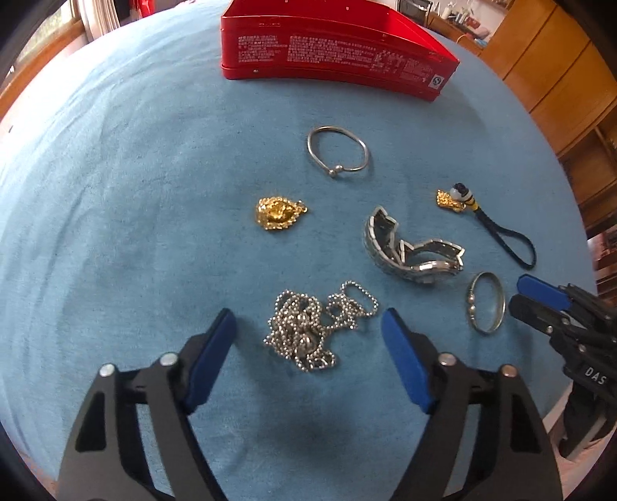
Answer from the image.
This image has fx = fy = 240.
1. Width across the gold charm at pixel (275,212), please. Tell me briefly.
For the gold charm at pixel (275,212), the width is 0.020 meters.
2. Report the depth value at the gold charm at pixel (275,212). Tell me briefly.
The estimated depth of the gold charm at pixel (275,212) from the camera is 0.135 meters.
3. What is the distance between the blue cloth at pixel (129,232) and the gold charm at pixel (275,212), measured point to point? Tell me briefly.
The blue cloth at pixel (129,232) and the gold charm at pixel (275,212) are 0.097 meters apart.
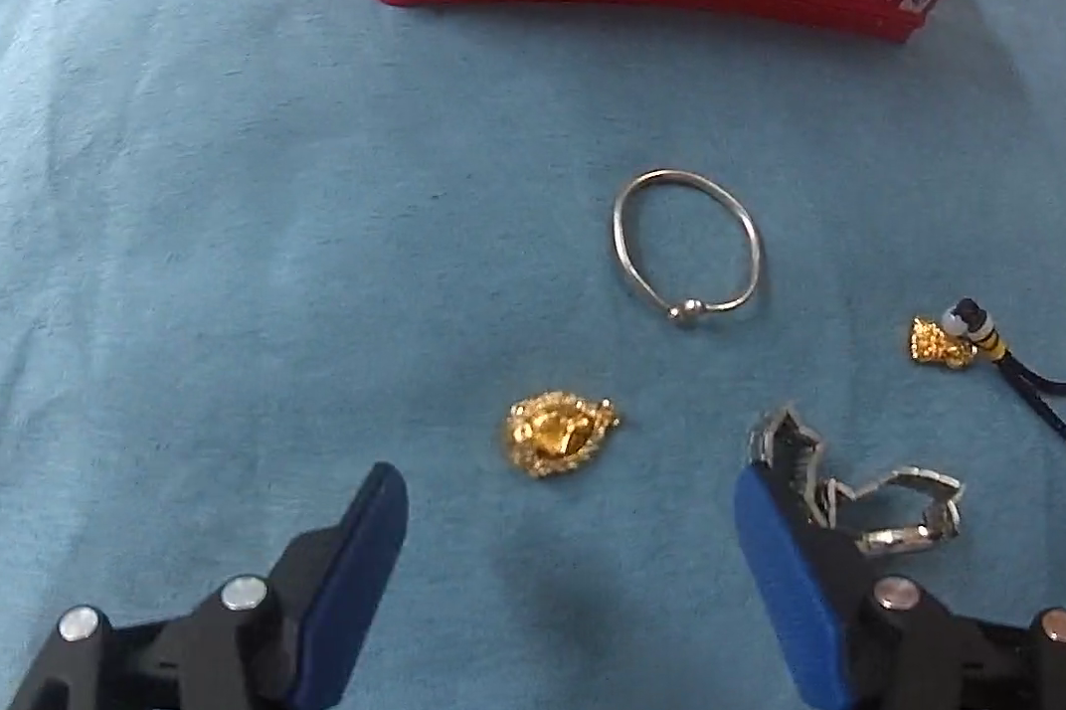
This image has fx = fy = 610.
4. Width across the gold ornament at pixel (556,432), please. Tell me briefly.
For the gold ornament at pixel (556,432), the width is 0.020 meters.
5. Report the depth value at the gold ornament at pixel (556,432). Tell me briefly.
The estimated depth of the gold ornament at pixel (556,432) from the camera is 0.151 meters.
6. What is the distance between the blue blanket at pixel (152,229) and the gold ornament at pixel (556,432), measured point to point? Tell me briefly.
The blue blanket at pixel (152,229) and the gold ornament at pixel (556,432) are 0.133 meters apart.
